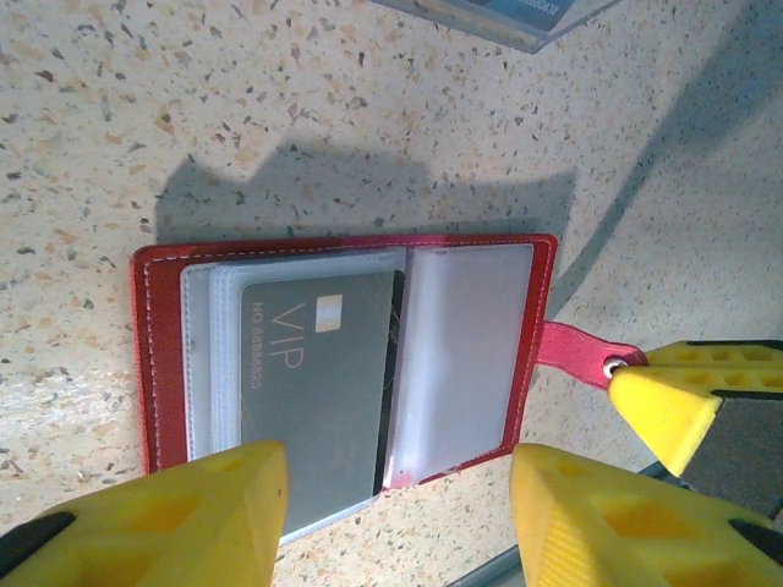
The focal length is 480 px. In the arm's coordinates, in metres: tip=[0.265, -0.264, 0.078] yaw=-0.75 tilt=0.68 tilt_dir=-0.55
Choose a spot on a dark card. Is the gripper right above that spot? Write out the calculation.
Dark card: at (321, 391)
Where the gripper would land: (279, 363)
Error right in the image ≈ 0.012 m
Error up in the image ≈ -0.013 m
Image right, in the arm's axes = (cos(yaw), sin(yaw)) = (cos(-0.75), sin(-0.75)) = (0.732, -0.682)
Image up, in the arm's axes = (-sin(yaw), cos(yaw)) = (0.682, 0.732)
Move = error right × image right + error up × image up = 0.012 × (0.732, -0.682) + (-0.013) × (0.682, 0.732) = (0.000, -0.018) m
Target = tip + move = (0.265, -0.264) + (0.000, -0.018) = (0.265, -0.282) m
Length of the move = √(0.000² + (-0.018)²) = 0.018 m
Lined up (within 0.02 m)? 0.018 < 0.02, so yes
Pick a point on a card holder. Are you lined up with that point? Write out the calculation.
Card holder: at (471, 349)
Where the gripper would land: (279, 363)
Error right in the image ≈ 0.079 m
Error up in the image ≈ -0.020 m (as if seen from straight overhead; perspective puts the point's pixel above the landing spot)
Image right, in the arm's axes = (cos(yaw), sin(yaw)) = (cos(-0.75), sin(-0.75)) = (0.732, -0.682)
Image up, in the arm's axes = (-sin(yaw), cos(yaw)) = (0.682, 0.732)
Move = error right × image right + error up × image up = 0.079 × (0.732, -0.682) + (-0.020) × (0.682, 0.732) = (0.044, -0.069) m
Target = tip + move = (0.265, -0.264) + (0.044, -0.069) = (0.309, -0.333) m
Length of the move = √(0.044² + (-0.069)²) = 0.082 m
Lined up (within 0.02 m)? 0.082 ≥ 0.02, so no
